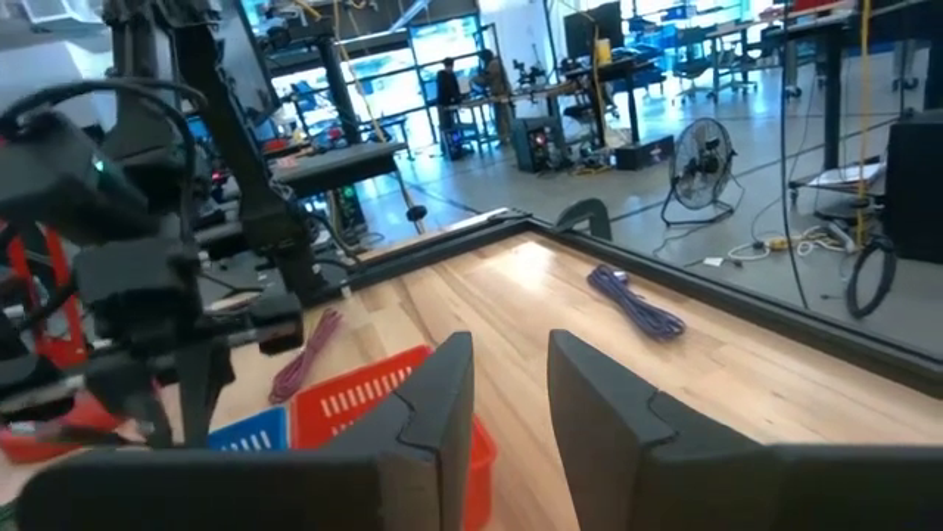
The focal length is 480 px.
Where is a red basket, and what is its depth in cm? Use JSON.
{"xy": [329, 406], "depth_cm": 37.2}
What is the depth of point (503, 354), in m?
0.459
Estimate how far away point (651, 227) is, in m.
2.997
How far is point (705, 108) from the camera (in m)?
4.954
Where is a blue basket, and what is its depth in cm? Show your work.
Position in the image: (257, 434)
Edges: (221, 429), (286, 429)
Size in the image = 286 - 221 = 65 px
Physical size ~ 4.6 cm
Depth = focal length * physical size / size in the image = 480 * 4.6 / 65 = 34.0 cm
